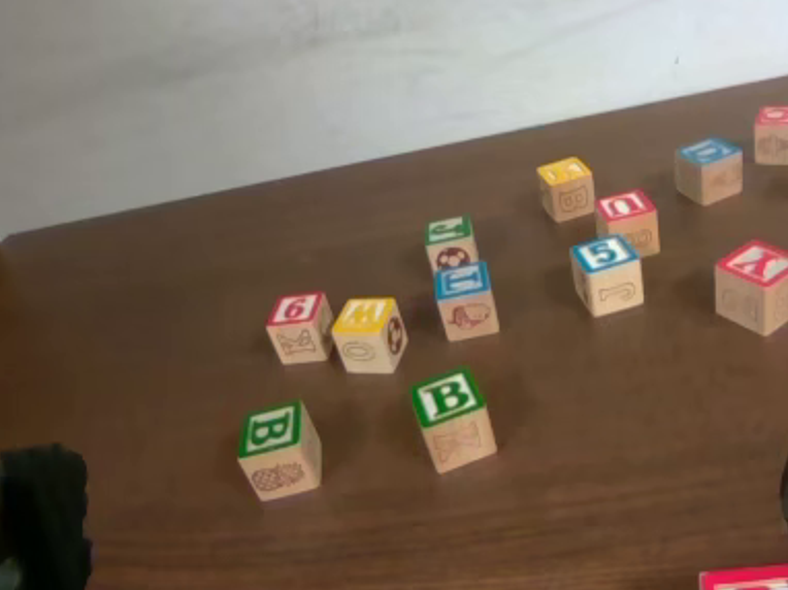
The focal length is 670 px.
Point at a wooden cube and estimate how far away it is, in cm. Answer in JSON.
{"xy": [758, 271], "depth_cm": 32.5}
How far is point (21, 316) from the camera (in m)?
0.545
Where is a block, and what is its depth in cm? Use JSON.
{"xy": [456, 430], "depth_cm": 29.7}
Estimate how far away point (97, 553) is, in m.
0.314
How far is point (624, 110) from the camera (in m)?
0.601
